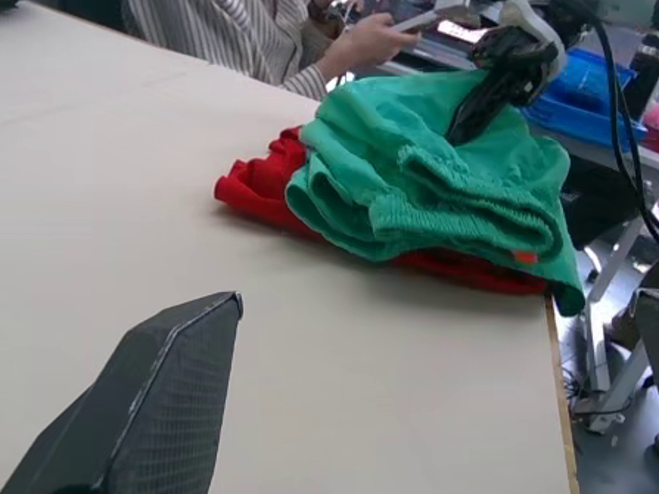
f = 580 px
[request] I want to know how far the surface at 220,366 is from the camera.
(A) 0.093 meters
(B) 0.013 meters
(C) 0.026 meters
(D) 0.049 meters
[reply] (A)
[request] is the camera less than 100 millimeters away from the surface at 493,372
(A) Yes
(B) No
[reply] (B)
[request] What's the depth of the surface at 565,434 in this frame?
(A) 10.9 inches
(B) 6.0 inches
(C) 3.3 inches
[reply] (A)
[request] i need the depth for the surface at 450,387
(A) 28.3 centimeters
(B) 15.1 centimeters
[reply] (A)
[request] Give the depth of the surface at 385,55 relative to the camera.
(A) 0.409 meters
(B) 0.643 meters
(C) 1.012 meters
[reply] (C)
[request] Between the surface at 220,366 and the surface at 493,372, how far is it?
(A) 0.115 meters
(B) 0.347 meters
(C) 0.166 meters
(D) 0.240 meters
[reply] (D)
